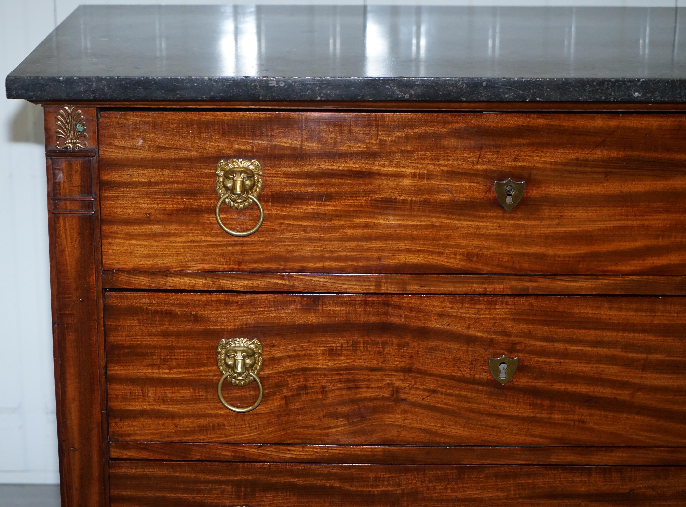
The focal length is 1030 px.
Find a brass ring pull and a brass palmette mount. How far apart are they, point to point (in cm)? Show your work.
Brass ring pull: at (239, 367), depth ≈ 131.5 cm
Brass palmette mount: at (71, 130), depth ≈ 124.2 cm
Gap across the image ≈ 35.4 cm
Depth gap = 131.5 - 124.2 = 7.3 cm
Total distance = √(gap across the image² + depth gap²) = √(35.4² + 7.3²) = 36.1 cm
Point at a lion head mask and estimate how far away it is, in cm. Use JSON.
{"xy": [239, 181], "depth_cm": 125.4}
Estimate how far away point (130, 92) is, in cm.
121.1
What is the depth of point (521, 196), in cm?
127.5
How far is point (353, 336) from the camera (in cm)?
131.7
